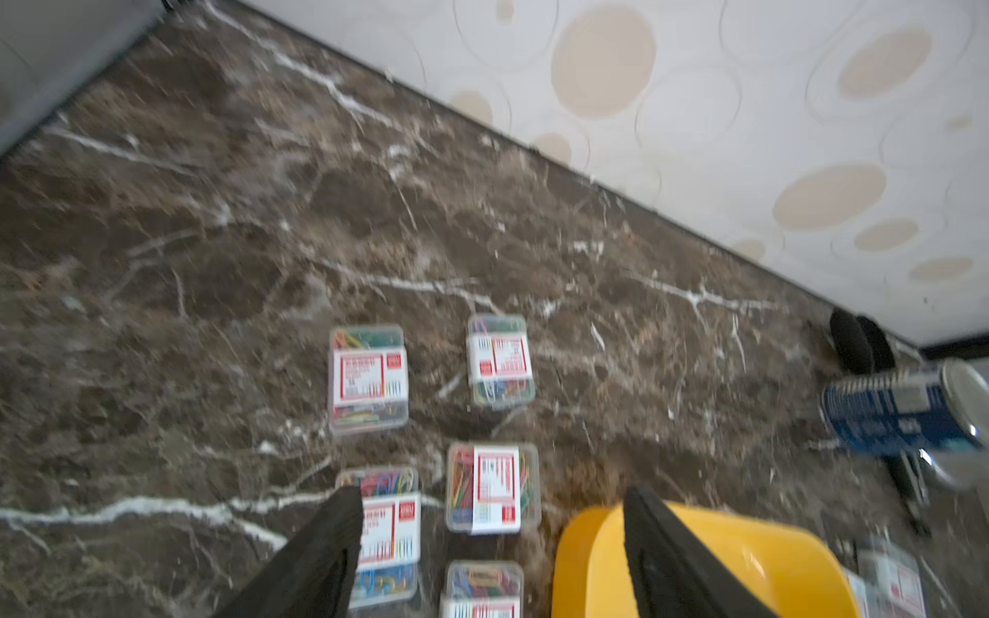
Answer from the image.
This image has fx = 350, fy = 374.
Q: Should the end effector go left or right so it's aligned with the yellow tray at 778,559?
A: Right.
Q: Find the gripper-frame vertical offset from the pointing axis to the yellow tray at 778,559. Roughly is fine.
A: Should be 24 cm down.
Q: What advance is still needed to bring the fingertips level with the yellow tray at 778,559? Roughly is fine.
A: 12 cm ahead.
